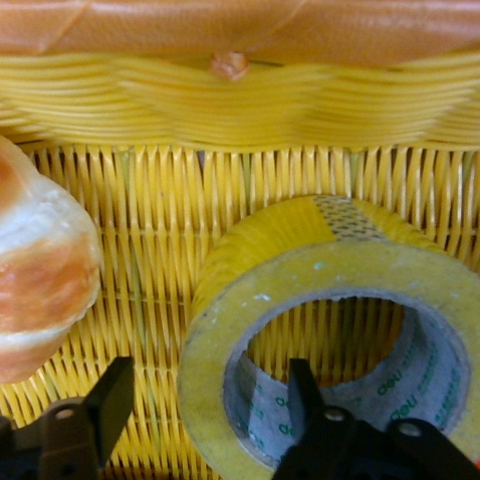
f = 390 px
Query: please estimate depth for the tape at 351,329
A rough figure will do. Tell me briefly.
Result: Close to 18 centimetres.
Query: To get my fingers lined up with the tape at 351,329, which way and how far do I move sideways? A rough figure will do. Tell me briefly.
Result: About 6 centimetres right.
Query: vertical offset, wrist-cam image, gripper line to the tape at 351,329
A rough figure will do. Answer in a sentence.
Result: It's 2 centimetres up.
